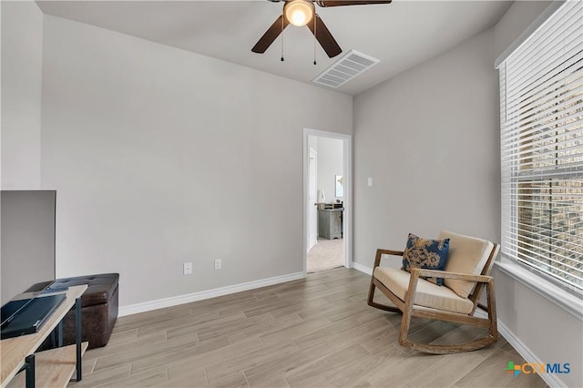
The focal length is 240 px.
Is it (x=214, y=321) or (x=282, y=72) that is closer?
(x=214, y=321)

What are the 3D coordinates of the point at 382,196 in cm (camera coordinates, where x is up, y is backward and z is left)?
(-3, -347, -130)

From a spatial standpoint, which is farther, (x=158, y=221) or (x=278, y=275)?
(x=278, y=275)

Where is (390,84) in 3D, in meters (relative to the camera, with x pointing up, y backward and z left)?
(1.50, -3.33, -1.35)

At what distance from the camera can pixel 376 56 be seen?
2.79 meters

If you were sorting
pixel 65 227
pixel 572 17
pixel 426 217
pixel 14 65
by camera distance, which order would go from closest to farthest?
pixel 572 17, pixel 14 65, pixel 65 227, pixel 426 217

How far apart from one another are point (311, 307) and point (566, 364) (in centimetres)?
183

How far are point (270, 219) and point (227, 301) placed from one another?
42.9 inches

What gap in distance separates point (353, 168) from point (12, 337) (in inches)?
150

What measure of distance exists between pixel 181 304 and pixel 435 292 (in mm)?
2480

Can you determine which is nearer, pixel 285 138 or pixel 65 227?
pixel 65 227

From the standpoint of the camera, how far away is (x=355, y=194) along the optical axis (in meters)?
3.93

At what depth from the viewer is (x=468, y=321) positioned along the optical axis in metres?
1.84

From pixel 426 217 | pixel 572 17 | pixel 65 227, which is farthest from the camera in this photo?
pixel 426 217

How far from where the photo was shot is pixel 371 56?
2766 mm

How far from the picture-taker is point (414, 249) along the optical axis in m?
2.33

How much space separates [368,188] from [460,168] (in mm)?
1313

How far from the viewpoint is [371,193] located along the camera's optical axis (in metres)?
3.65

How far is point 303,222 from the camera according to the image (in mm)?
3451

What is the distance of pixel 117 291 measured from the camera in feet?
7.54

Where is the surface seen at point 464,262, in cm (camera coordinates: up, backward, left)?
(-58, -204, -145)

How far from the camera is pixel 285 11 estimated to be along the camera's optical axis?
62.9 inches

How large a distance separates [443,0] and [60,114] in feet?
11.2
